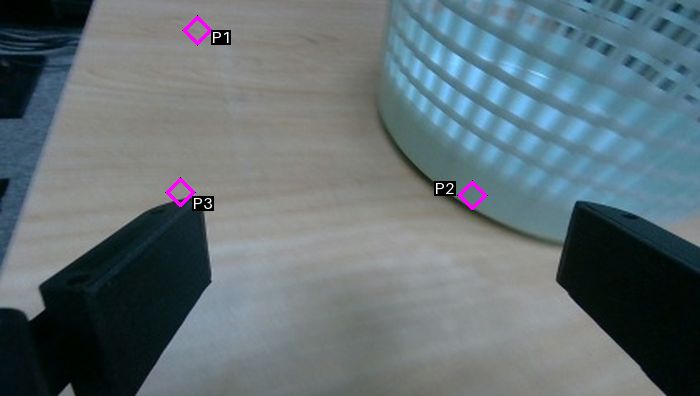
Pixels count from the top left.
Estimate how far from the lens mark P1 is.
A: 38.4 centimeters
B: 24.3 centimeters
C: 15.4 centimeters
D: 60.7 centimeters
B
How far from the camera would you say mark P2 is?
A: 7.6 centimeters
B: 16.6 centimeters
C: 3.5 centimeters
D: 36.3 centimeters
B
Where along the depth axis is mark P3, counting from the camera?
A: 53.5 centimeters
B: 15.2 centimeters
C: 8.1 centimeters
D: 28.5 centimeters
B
